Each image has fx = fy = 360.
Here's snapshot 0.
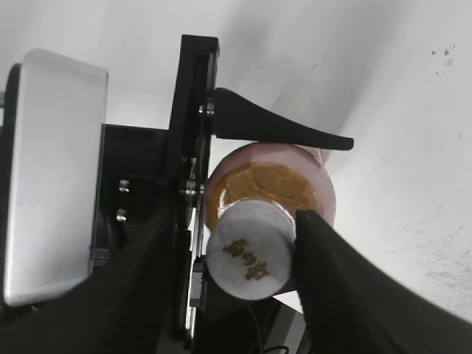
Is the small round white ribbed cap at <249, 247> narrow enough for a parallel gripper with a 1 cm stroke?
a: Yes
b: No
b

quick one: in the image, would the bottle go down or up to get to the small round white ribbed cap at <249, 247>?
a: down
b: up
a

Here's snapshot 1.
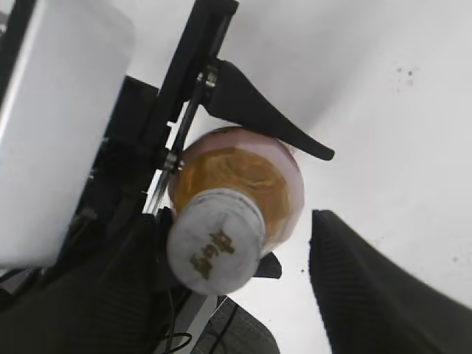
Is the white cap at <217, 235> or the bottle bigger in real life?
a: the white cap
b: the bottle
b

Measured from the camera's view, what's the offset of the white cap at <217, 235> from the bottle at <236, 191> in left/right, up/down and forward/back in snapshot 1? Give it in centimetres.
left: 0.6 cm, down: 1.3 cm and back: 1.4 cm

